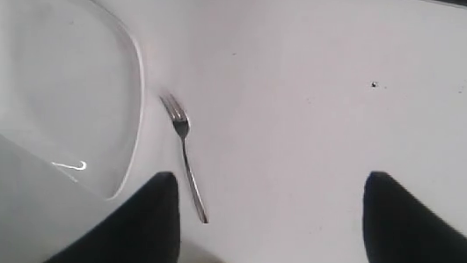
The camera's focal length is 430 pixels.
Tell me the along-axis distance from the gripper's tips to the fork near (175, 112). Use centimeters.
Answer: 32.8 cm
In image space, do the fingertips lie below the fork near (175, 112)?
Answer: yes
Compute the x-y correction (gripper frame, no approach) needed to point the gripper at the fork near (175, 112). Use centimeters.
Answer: left: 9.8 cm and down: 11.7 cm
